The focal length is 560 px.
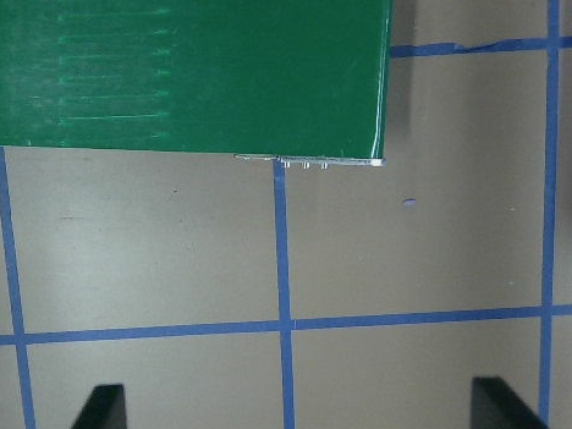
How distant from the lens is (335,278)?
0.524 meters

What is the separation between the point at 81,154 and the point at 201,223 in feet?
0.400

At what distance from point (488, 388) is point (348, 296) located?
388 millimetres

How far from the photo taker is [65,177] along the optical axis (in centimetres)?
49.2

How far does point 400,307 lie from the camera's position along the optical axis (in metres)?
0.533

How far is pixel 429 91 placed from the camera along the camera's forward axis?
1.615 feet

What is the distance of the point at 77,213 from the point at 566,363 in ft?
1.557

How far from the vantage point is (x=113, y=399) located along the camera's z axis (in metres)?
0.136

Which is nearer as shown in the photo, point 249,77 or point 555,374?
point 249,77

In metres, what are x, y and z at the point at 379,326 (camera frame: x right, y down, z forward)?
(0.086, 0.104, 0.536)

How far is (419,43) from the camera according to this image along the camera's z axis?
0.483 meters

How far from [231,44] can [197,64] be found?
0.095 feet

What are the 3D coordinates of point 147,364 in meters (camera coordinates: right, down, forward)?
(-0.130, 0.141, 0.533)

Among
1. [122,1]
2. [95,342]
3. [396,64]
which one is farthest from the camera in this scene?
[95,342]

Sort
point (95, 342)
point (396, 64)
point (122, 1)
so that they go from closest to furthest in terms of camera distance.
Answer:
1. point (122, 1)
2. point (396, 64)
3. point (95, 342)

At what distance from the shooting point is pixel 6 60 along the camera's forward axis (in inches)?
15.80

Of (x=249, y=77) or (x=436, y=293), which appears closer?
(x=249, y=77)

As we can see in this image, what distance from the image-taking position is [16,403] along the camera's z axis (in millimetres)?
535

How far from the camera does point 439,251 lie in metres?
0.524

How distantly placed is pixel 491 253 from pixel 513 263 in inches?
0.89

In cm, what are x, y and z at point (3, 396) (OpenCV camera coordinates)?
(-26.8, 17.3, 53.3)

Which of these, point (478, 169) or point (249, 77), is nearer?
point (249, 77)

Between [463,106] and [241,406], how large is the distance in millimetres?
343
